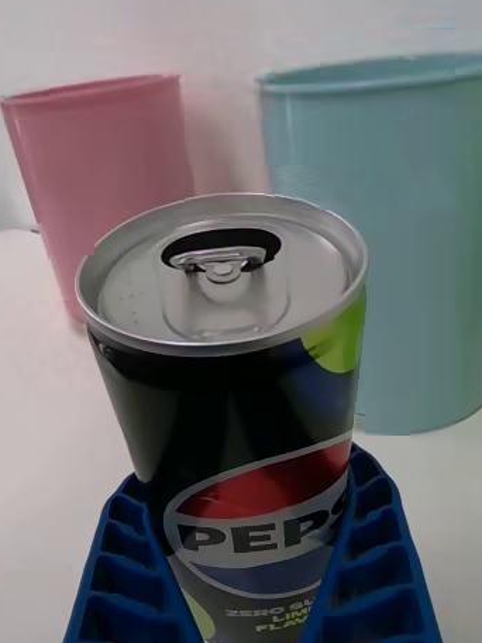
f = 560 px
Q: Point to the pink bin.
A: (106, 181)
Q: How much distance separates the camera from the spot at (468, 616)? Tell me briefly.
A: Roughly 25.3 centimetres from the viewpoint.
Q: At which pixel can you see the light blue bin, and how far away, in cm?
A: (408, 231), 30.0 centimetres
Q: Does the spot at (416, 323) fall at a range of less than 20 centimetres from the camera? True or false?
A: false
